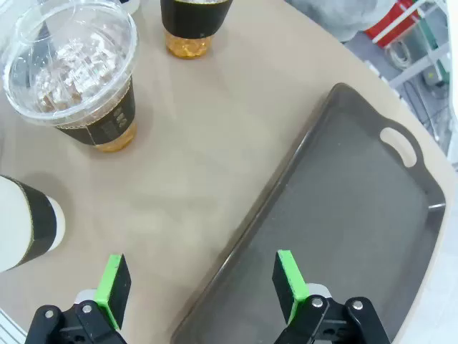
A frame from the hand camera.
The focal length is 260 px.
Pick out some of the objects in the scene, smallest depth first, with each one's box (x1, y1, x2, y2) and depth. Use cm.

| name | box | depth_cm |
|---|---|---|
| clear plastic cup | [4, 0, 138, 152] | 10.3 |
| white paper cup | [0, 176, 65, 272] | 15.2 |
| clear plastic cup | [161, 0, 232, 59] | 22.2 |
| gray plastic tray | [172, 84, 445, 344] | 30.8 |

